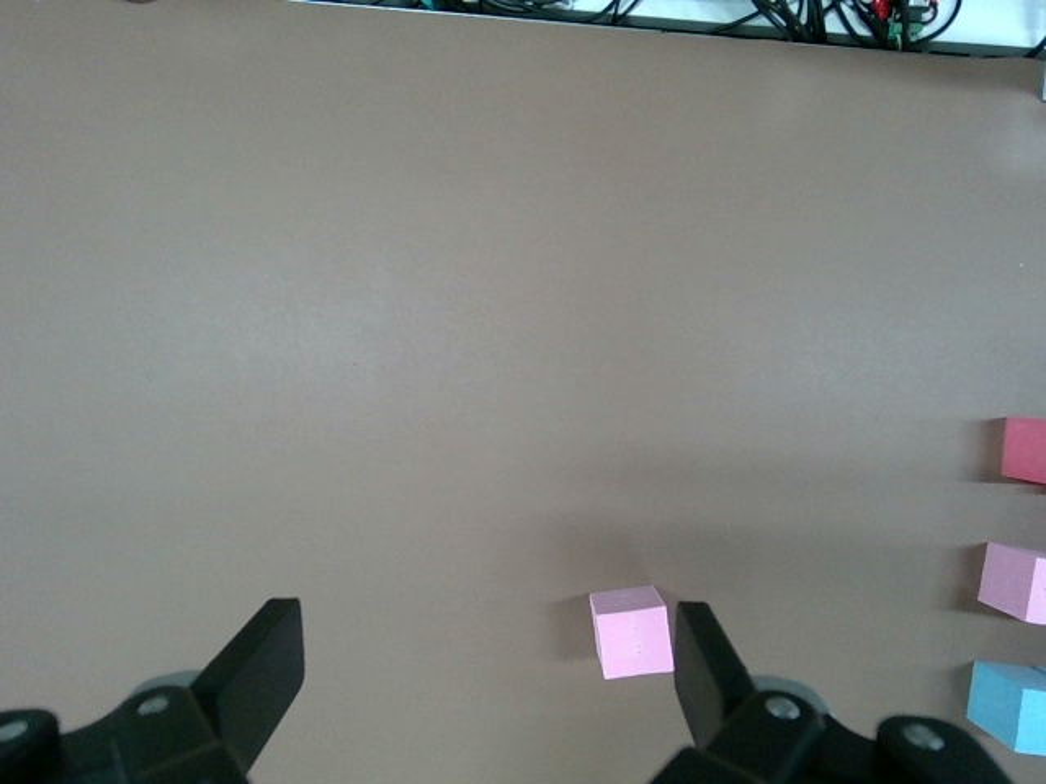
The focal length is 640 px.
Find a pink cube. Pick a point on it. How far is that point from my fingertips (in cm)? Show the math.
Where the fingertips would meet: at (488, 638), depth ≈ 16.4 cm
Pink cube: at (630, 616), depth ≈ 56.0 cm
Ahead = object depth - fingertip depth = 56.0 - 16.4 = 39.6 cm
Right of the fingertips ≈ 10.0 cm
Down from the fingertips ≈ 13.1 cm
Straight-line distance = sqrt(ahead^2 + right^2 + down^2) = sqrt(39.6^2 + 10.0^2 + 13.1^2) = 42.9 cm
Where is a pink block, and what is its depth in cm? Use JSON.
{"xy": [1015, 572], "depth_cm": 58.9}
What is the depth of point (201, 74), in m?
0.603
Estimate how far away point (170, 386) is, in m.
0.602
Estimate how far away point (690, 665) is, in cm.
13.7
